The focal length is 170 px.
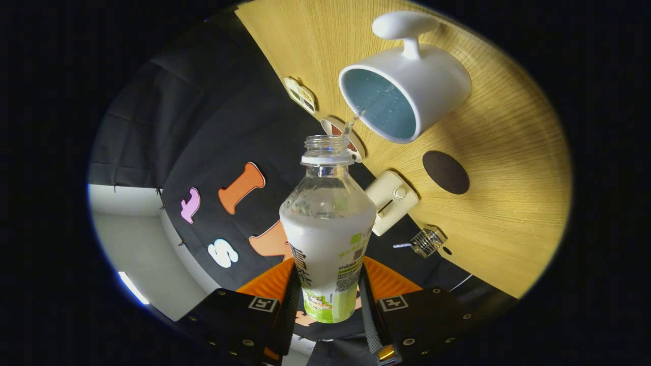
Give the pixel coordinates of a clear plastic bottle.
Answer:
(328, 229)

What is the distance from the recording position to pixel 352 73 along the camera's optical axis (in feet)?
0.32

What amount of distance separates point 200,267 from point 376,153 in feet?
4.25

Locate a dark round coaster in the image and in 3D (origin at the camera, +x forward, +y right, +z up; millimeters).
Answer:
(446, 172), at (233, 198, 33)

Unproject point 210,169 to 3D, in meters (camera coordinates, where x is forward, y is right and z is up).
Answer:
(0.711, -0.627, 0.122)

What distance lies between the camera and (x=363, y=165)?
1.971 feet

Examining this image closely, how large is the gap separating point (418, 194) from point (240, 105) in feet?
3.09

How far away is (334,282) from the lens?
10.0 centimetres

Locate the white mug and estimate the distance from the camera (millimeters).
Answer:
(412, 84), 72 millimeters

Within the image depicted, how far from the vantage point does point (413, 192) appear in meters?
0.36

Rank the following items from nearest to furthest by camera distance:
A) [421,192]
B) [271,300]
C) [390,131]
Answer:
[271,300] < [390,131] < [421,192]

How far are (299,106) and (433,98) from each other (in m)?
0.71

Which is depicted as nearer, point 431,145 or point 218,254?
point 431,145

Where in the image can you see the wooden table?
[508, 178]

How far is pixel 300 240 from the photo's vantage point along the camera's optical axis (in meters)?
0.09

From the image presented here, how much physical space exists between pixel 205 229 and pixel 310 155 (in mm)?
976

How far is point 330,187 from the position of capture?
9.1 centimetres

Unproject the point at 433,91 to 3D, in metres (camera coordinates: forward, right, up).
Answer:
(0.075, 0.069, 0.075)

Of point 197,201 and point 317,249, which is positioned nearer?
point 317,249

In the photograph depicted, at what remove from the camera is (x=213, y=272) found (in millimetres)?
737

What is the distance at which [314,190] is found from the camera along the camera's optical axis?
0.300ft
